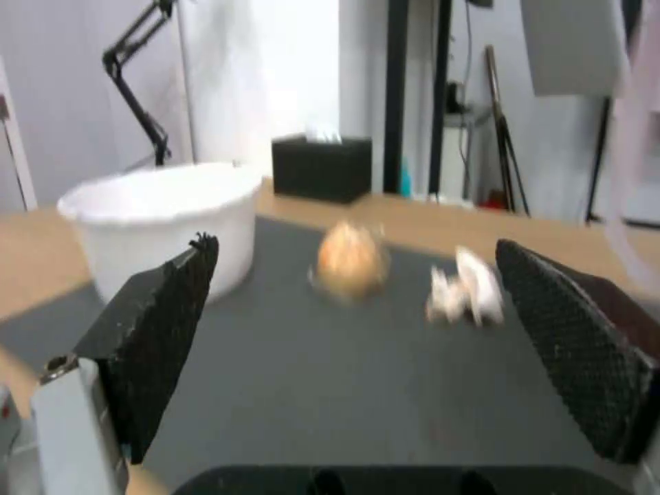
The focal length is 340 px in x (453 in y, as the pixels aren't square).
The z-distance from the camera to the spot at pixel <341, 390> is twelve inches.
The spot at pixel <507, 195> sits one hundred inches from the camera.
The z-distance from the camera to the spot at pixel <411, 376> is twelve inches.
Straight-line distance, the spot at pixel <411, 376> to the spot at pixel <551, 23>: sixty-three inches.
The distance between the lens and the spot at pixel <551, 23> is fifty-five inches.
